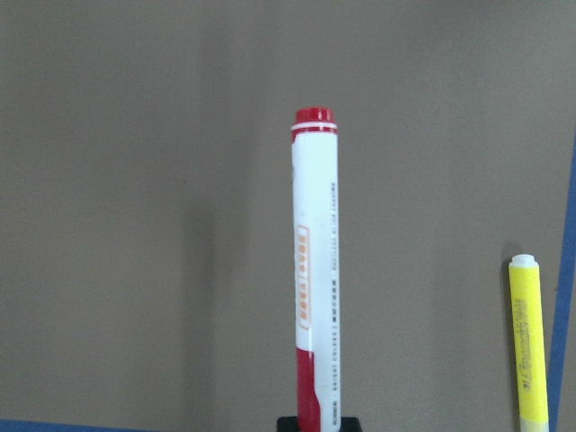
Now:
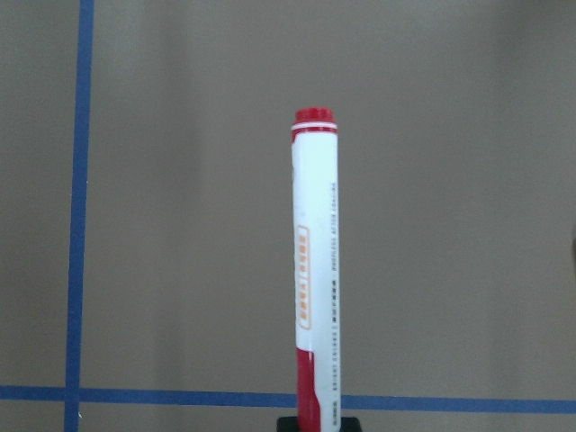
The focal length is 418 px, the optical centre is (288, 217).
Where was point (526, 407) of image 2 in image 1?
out of view
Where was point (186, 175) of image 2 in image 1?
[13, 141]
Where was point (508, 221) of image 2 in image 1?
[425, 230]
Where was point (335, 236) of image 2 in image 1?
moved
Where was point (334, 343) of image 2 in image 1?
moved
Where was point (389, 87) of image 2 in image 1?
[286, 48]
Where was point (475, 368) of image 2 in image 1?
[371, 410]
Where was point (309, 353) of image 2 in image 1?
moved
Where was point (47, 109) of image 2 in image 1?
out of view
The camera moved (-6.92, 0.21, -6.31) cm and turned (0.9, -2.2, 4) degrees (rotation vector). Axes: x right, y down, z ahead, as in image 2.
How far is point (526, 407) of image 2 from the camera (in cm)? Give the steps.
Match in image 1: out of view, so can't triangulate
Estimated depth ≈ 29.9 cm
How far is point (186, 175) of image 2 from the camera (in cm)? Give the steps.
Match in image 1: (13, 141)
Lens distortion: small
Corrected for the turn = (13, 141) rotated by (-0.9, 2.2, -4) degrees = (32, 168)
Parallax in x = 32 − 186 = -154 px
Pixels from centre = 32 − 288 = -256 px
Depth = (focal length × move right − pixels from centre × move ahead) ÷ parallax = (418 × (-6.92) − (-256) × (-6.31)) ÷ (-154) = (-2892.56 − 1615.36) ÷ (-154) = -4507.92 ÷ (-154) = 29.3 cm
